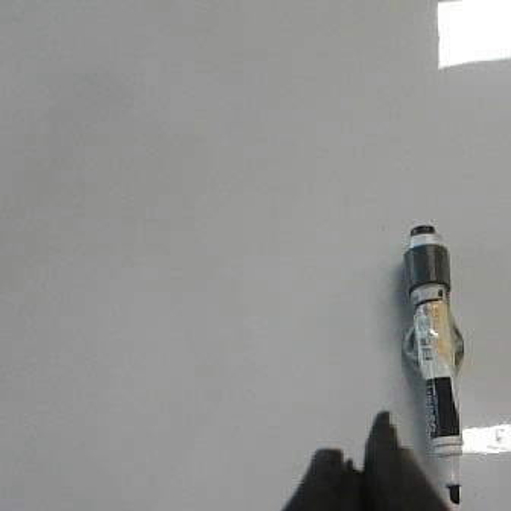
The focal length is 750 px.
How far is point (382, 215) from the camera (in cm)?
39.0
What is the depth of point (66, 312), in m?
0.383
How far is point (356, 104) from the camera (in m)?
0.402
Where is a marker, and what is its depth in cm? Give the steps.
Location: (434, 358)
Edges: (411, 364), (459, 365)
Span in the image = sqrt((459 - 411)^2 + (365 - 364)^2) = 48 px
True span ≈ 2.4 cm
Distance from the camera = focal length * true span / span in the image = 750 * 2.4 / 48 = 37.5 cm
